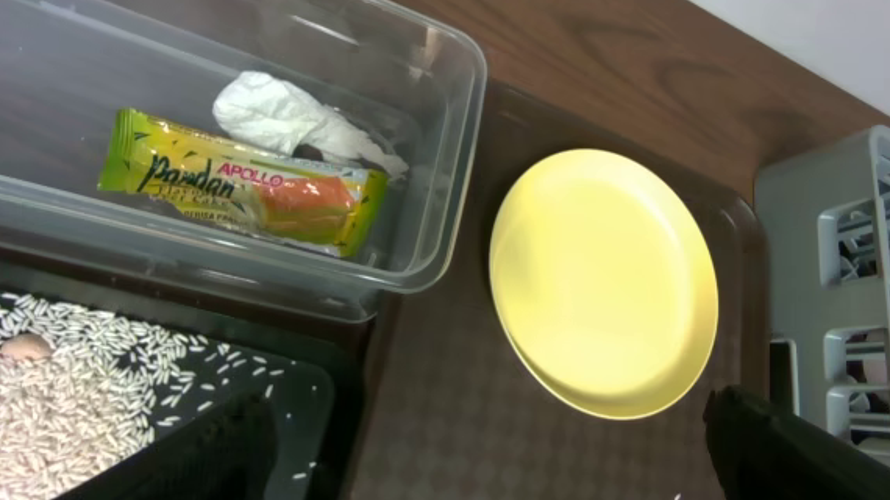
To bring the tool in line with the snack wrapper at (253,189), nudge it left.
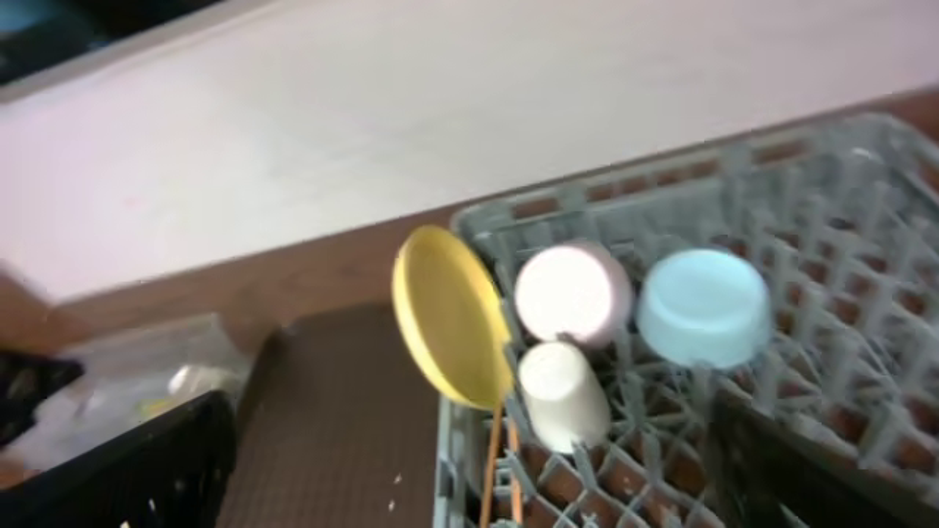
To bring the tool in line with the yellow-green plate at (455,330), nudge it left.
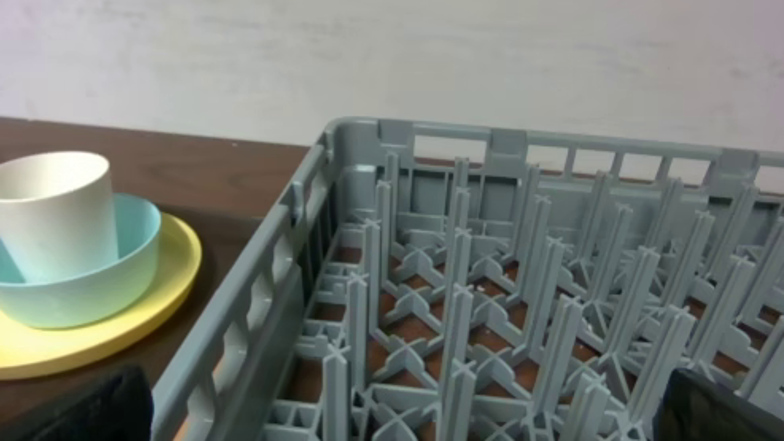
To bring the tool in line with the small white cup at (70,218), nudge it left.
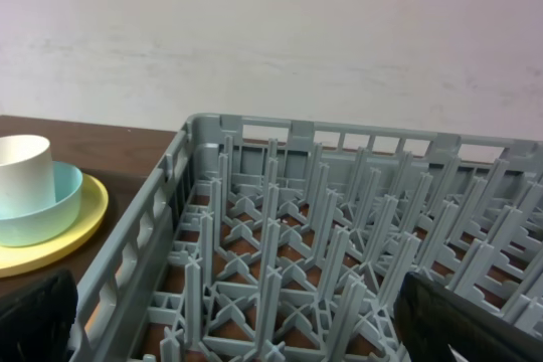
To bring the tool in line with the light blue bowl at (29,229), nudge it left.
